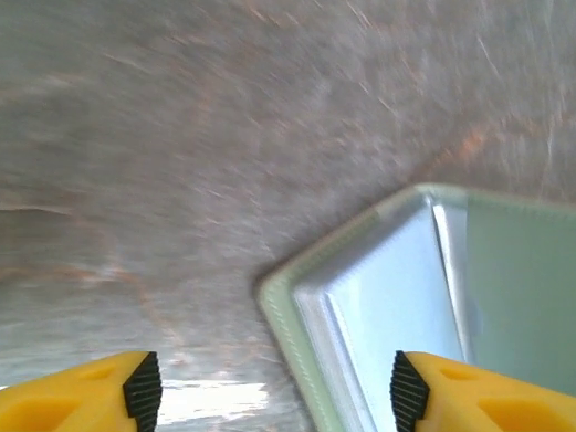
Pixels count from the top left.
Input: How far back from the lens is the spot at pixel (254,285)?
[A] 0.149 metres
[B] 0.293 metres
Output: A
Input: Which of the spot at pixel (284,127) or the spot at pixel (74,227) is the shorter distance from the camera?
[A] the spot at pixel (74,227)
[B] the spot at pixel (284,127)
Output: A
Input: Which is closest to the camera between the spot at pixel (223,82) and the spot at pixel (16,91)?
[A] the spot at pixel (16,91)
[B] the spot at pixel (223,82)
Output: A
Input: Farther one, the spot at pixel (84,368) or the spot at pixel (300,60)?
[A] the spot at pixel (300,60)
[B] the spot at pixel (84,368)
Output: A
